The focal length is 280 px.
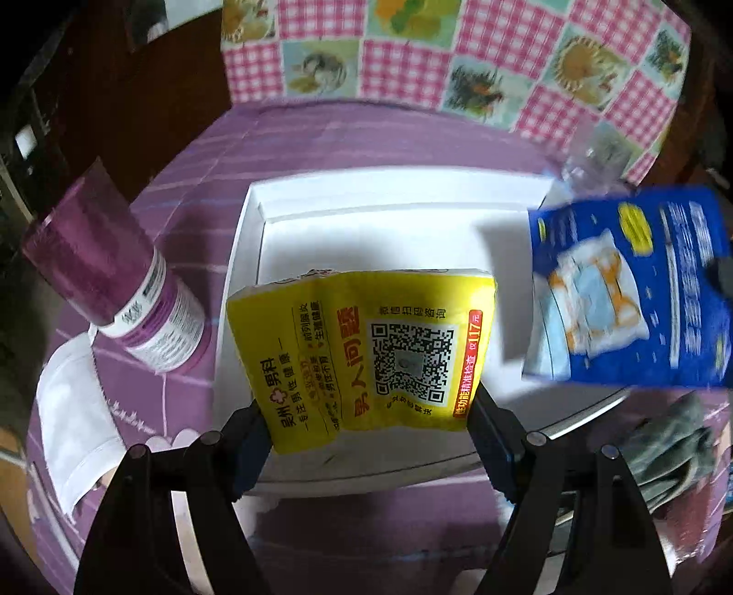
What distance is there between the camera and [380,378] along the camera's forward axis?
9.6cm

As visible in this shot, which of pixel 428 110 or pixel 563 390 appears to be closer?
pixel 563 390

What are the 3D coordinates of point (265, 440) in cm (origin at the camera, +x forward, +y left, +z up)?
(8.7, 3.8, -4.8)

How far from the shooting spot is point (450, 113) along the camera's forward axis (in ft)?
1.14

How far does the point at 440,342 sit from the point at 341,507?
102 millimetres

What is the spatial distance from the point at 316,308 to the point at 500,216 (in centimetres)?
20.5

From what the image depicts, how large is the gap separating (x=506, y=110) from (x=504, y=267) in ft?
1.02

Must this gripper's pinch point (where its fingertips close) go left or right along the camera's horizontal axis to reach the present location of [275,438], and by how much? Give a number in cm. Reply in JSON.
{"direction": "left", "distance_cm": 3.6}

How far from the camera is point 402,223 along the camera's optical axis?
8.28 inches

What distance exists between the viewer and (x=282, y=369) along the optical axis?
86mm

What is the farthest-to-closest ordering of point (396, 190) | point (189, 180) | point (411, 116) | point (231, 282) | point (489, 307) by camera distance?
point (411, 116) → point (189, 180) → point (396, 190) → point (231, 282) → point (489, 307)

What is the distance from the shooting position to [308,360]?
8.9 cm

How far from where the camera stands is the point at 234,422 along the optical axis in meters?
0.08

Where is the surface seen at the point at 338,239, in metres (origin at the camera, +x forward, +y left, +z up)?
(0.202, 0.025, 0.049)

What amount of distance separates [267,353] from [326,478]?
0.08m

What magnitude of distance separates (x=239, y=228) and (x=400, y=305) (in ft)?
0.42

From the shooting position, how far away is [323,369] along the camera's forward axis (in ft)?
0.30

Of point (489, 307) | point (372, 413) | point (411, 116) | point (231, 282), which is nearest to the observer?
point (489, 307)

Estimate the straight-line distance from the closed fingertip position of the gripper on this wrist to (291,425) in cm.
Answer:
4.8

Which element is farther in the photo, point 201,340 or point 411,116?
point 411,116

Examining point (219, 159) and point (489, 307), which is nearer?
point (489, 307)

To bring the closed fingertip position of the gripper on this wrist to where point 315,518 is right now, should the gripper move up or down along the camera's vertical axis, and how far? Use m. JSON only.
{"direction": "down", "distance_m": 0.074}

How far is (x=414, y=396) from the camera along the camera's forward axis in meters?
0.10

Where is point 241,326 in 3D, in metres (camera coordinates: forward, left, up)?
(0.079, 0.040, -0.006)

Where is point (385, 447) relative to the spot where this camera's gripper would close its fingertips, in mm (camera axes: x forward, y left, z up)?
(4, -7, -39)

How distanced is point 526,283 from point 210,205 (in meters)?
0.29

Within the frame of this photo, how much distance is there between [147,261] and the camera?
0.10m
